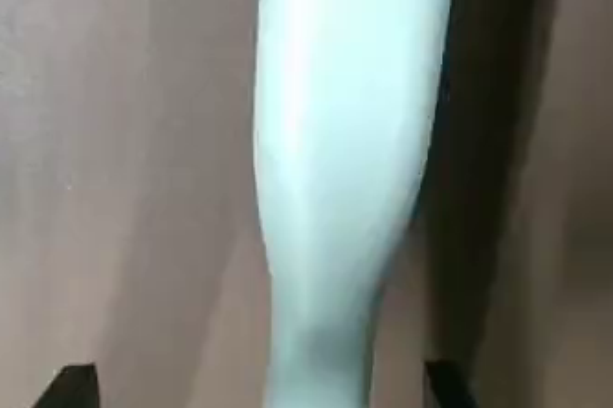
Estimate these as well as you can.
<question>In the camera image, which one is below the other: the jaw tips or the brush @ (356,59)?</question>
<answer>the jaw tips</answer>
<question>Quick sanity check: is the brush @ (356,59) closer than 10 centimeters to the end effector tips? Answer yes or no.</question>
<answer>yes</answer>
